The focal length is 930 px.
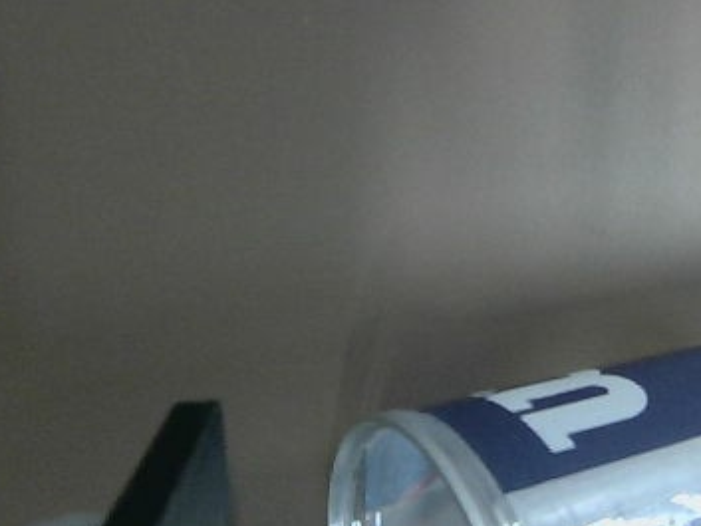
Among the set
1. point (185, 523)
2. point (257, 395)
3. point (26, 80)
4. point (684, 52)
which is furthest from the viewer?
point (684, 52)

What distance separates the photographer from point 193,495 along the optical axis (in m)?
0.13

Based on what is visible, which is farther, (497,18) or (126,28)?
(497,18)

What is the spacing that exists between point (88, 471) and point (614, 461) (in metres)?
0.10

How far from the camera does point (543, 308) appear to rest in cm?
22.5

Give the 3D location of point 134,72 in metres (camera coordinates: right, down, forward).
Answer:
(-0.039, -0.035, 0.171)

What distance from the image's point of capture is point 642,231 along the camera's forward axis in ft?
0.76

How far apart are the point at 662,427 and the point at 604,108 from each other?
8.1 centimetres

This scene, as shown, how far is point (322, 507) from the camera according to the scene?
211 mm

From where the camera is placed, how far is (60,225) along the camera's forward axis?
0.566ft

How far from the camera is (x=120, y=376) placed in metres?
0.18

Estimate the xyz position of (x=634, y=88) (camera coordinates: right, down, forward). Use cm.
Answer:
(7.0, -4.3, 22.1)

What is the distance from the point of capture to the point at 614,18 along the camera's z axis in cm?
21.3

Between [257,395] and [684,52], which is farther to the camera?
[684,52]

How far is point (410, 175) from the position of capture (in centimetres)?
20.0

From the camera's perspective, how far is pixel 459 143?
8.02 inches

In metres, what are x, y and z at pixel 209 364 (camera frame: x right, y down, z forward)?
(-0.028, 0.020, 0.191)

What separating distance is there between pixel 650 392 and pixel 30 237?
0.12 metres

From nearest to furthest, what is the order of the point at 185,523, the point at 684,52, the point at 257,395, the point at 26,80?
the point at 185,523 → the point at 26,80 → the point at 257,395 → the point at 684,52

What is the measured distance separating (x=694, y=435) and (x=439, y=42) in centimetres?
9.5

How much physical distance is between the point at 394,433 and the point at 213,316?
43 millimetres

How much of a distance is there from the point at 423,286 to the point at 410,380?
2.2 centimetres
